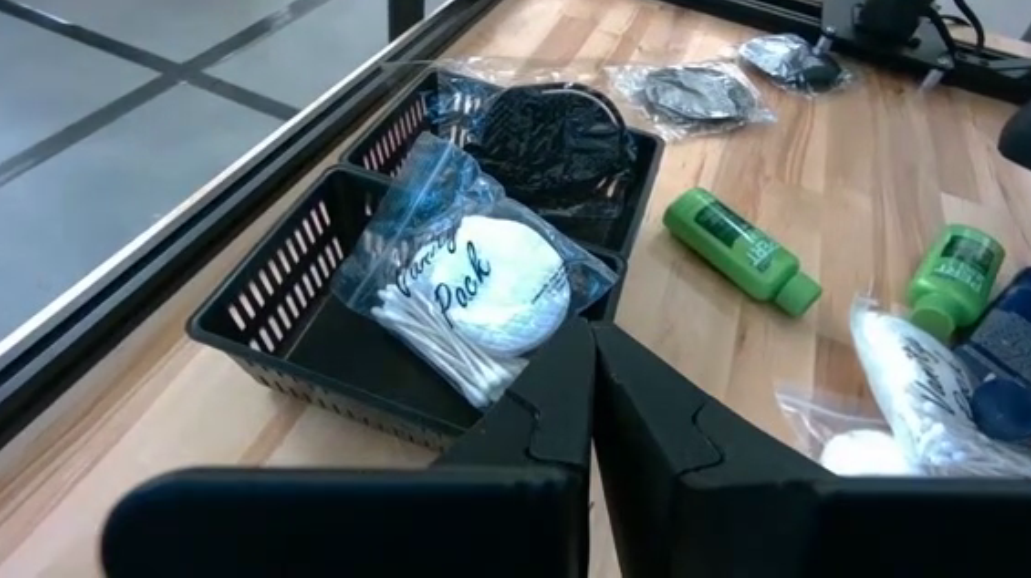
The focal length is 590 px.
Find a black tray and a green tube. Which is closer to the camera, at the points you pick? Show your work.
Black tray: at (316, 350), depth: about 29.1 cm
Green tube: at (738, 248), depth: about 35.2 cm
Comparison: 29.1 < 35.2
Answer: black tray
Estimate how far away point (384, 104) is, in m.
0.43
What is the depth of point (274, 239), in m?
0.27
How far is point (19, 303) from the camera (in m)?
1.32
